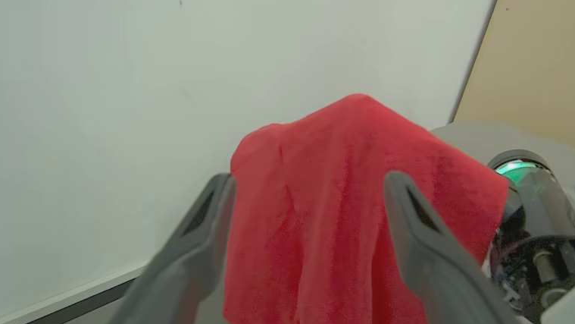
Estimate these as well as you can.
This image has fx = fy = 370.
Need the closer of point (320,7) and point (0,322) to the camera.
Point (0,322) is closer to the camera.
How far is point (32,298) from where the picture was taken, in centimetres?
Close to 64.9 centimetres.
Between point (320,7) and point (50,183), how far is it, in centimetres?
The distance is about 64.3 centimetres.
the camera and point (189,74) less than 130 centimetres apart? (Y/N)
Y
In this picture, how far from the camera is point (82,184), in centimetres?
It's about 62.8 centimetres away.
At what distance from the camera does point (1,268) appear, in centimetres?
I'd estimate 59.1 centimetres.
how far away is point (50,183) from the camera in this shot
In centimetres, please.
It's 59.1 centimetres away.
